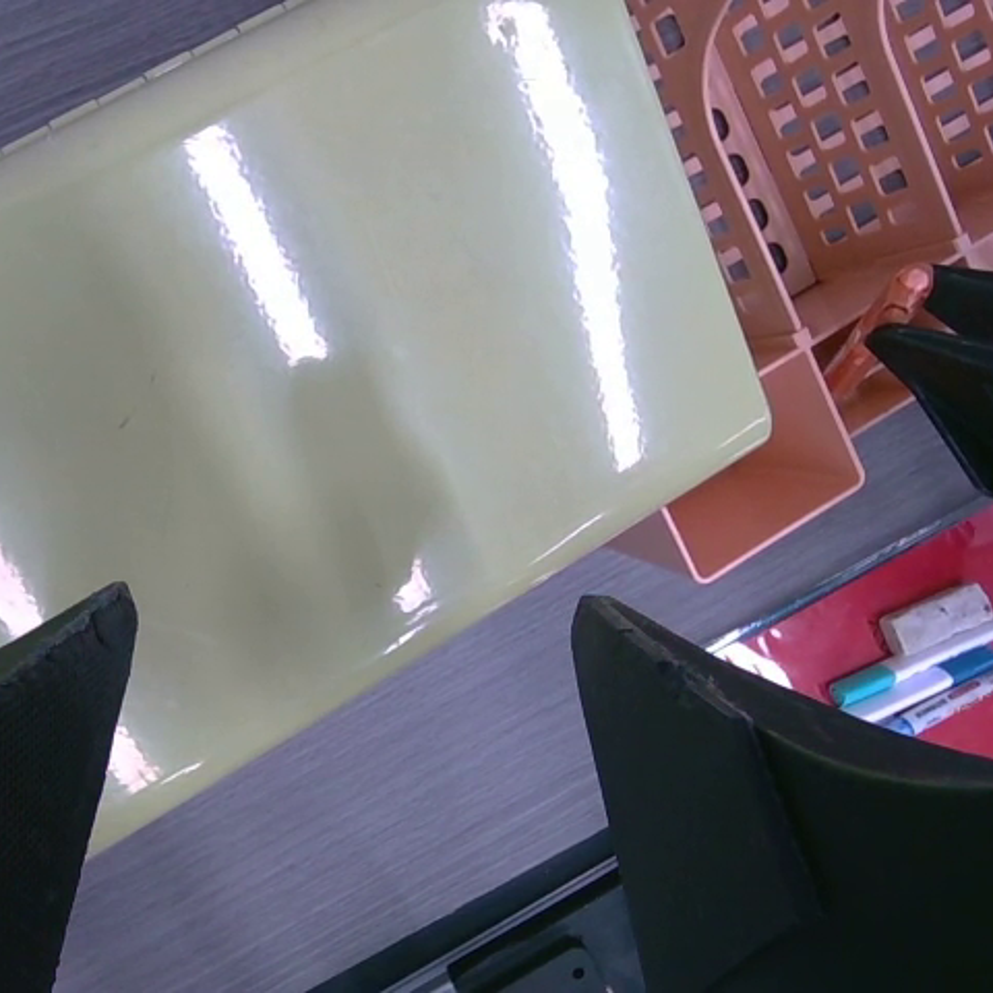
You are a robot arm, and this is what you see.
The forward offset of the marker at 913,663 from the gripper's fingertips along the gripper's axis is 115 mm.
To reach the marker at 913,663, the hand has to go right.
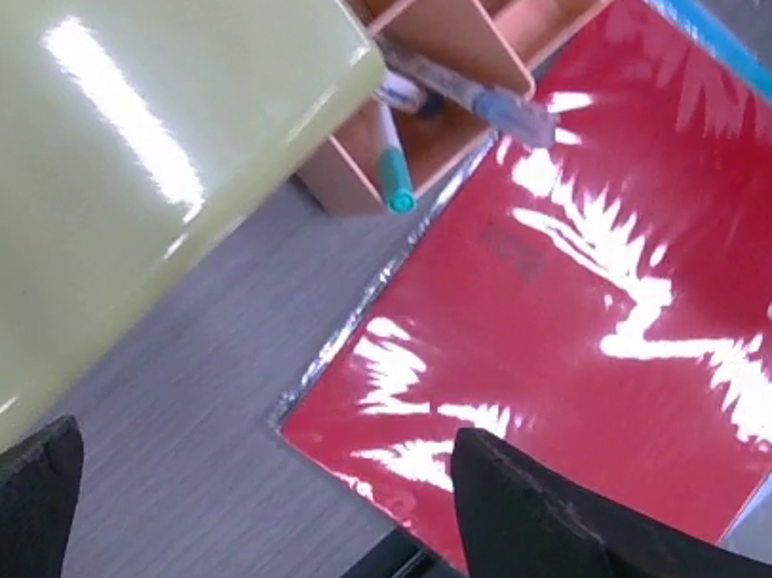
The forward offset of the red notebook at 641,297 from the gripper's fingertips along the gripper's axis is 198 mm.
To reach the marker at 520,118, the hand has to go right.
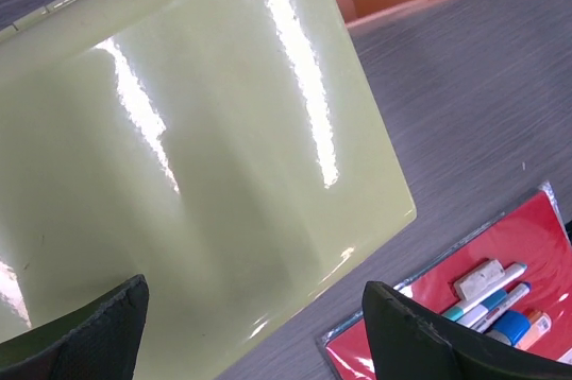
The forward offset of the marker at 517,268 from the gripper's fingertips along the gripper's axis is 170 mm.
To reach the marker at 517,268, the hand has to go right.
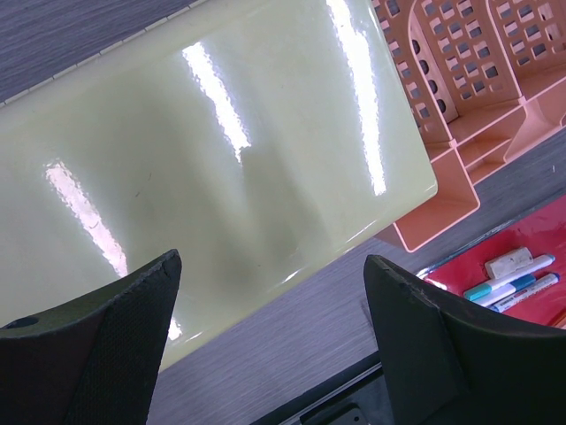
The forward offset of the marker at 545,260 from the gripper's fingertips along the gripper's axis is 137 mm.
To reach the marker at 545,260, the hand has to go right.
